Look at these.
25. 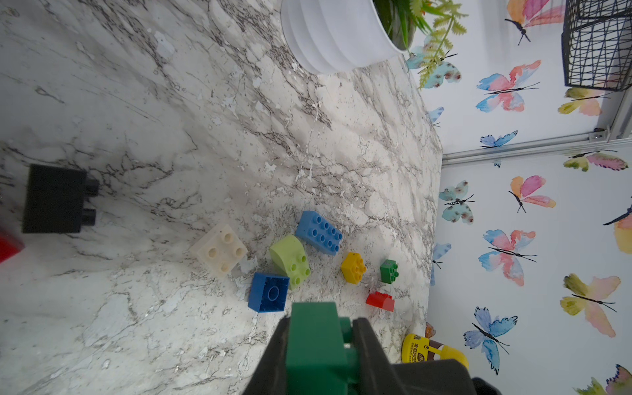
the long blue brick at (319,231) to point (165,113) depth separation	103 millimetres
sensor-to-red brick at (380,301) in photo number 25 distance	387 millimetres
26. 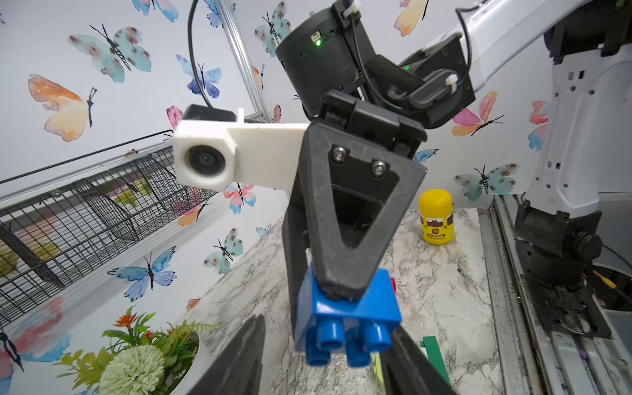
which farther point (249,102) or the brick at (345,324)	point (249,102)
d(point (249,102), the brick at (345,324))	880 millimetres
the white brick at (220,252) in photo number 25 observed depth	196 millimetres
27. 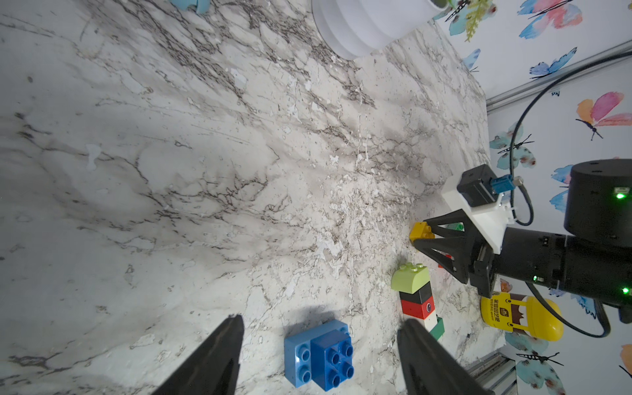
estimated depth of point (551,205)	609 millimetres
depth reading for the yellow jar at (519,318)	439 millimetres
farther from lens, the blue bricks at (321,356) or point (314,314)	point (314,314)
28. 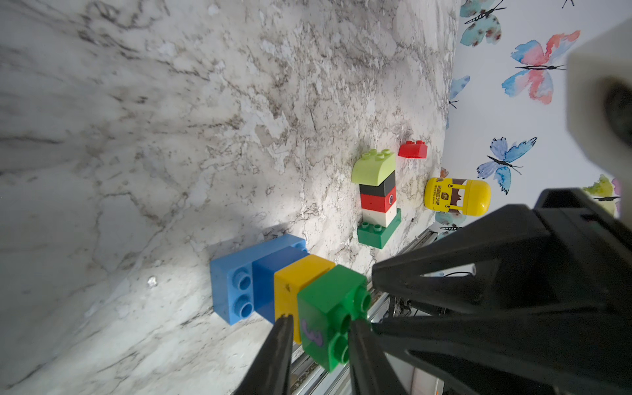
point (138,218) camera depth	102 millimetres
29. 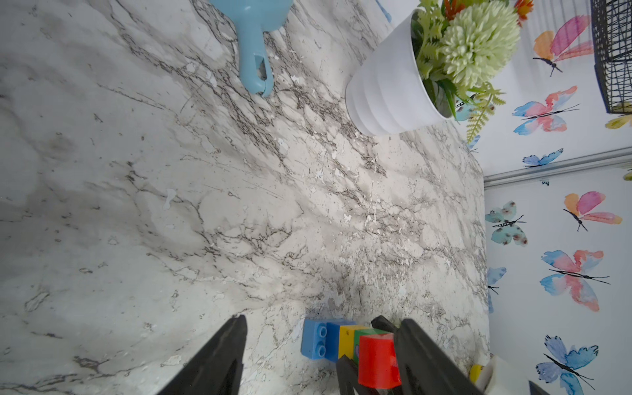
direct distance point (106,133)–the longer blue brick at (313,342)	238 millimetres
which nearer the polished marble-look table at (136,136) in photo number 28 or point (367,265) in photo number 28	the polished marble-look table at (136,136) in photo number 28
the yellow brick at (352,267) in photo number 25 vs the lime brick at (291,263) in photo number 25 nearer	the lime brick
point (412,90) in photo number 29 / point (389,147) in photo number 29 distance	156 millimetres
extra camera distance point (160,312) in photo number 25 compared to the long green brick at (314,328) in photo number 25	94 millimetres
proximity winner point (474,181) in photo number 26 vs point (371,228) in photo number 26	point (371,228) in photo number 26
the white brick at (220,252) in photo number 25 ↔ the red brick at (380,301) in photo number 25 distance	298 millimetres
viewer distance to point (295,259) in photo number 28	132 millimetres
